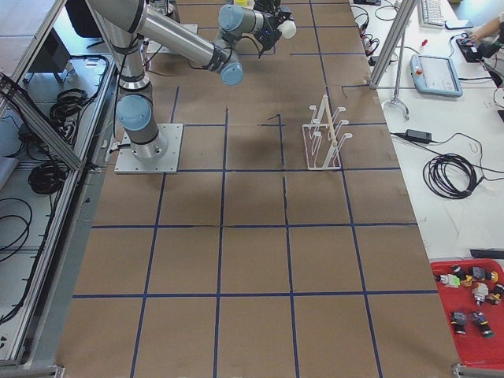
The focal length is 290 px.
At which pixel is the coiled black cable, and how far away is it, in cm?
(453, 176), 123.8 cm
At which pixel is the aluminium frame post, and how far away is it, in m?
(404, 16), 1.099 m
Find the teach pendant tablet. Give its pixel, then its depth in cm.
(434, 74), 152.0 cm
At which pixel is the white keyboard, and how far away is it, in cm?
(431, 16), 176.1 cm
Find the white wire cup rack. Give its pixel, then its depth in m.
(321, 154), 1.202 m
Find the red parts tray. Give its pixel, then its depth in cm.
(471, 291), 100.3 cm
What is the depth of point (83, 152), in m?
2.041
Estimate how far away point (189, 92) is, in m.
1.400
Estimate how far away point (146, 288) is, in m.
0.955
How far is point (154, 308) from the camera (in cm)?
92.7
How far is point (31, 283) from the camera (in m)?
1.601
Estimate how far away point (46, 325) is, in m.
1.638
